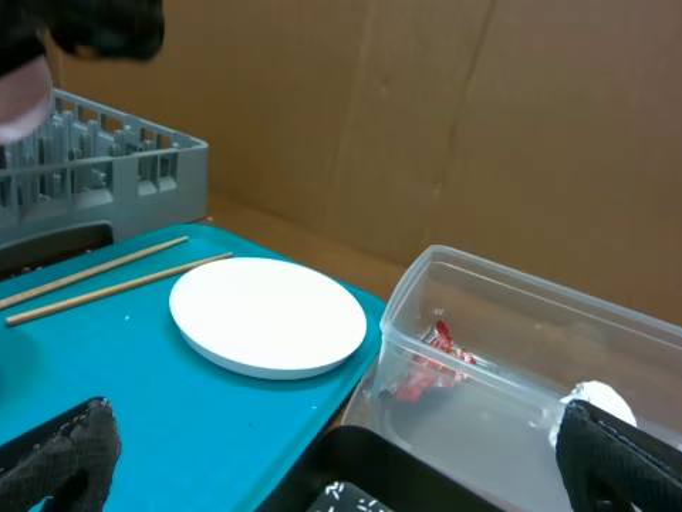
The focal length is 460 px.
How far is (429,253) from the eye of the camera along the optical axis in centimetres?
42.4

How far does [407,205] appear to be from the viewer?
24.76 inches

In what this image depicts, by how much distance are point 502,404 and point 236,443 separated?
0.177 meters

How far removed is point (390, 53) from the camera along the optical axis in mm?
574

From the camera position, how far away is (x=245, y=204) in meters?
0.745

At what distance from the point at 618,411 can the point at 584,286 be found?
0.806 feet

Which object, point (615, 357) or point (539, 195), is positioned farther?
point (539, 195)

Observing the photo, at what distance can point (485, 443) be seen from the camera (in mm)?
294

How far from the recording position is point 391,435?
0.325 m

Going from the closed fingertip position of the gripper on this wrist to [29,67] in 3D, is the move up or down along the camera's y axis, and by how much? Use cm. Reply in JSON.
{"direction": "up", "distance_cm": 20.0}

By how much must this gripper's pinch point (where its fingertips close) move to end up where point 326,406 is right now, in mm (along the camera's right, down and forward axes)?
(-10, 84, 270)

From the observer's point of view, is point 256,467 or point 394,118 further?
point 394,118

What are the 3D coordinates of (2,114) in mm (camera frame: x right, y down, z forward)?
(-303, -127, 405)

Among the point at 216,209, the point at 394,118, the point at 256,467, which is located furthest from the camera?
the point at 216,209

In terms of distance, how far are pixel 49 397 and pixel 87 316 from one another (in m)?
0.097

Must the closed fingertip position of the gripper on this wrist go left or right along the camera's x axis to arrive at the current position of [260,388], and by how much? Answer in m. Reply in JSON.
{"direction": "left", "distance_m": 0.062}

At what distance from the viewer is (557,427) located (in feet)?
0.871

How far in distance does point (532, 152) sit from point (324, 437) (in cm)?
41.8

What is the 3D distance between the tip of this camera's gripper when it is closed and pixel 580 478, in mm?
48

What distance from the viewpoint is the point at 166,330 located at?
1.328 ft

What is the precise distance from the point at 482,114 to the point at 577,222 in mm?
171

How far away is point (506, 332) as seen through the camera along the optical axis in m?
0.445

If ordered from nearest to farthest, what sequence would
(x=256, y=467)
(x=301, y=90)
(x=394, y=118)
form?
(x=256, y=467) → (x=394, y=118) → (x=301, y=90)

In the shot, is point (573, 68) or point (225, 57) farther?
point (225, 57)

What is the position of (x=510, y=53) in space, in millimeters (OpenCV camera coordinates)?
(192, -229, 519)

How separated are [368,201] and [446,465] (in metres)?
0.404

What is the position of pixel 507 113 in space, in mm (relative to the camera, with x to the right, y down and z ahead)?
(196, -167, 540)
